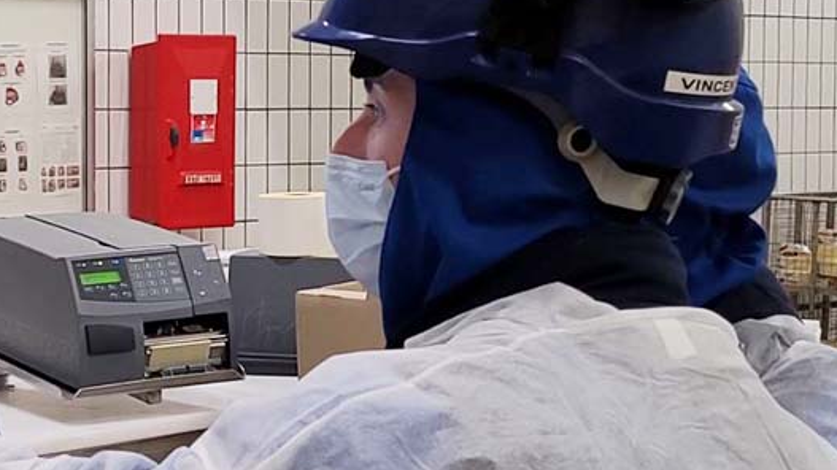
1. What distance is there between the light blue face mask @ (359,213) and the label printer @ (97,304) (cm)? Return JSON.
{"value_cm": 119.0}
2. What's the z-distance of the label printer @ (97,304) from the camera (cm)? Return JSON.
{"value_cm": 295.6}
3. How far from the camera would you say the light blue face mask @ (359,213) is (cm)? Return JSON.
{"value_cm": 179.1}
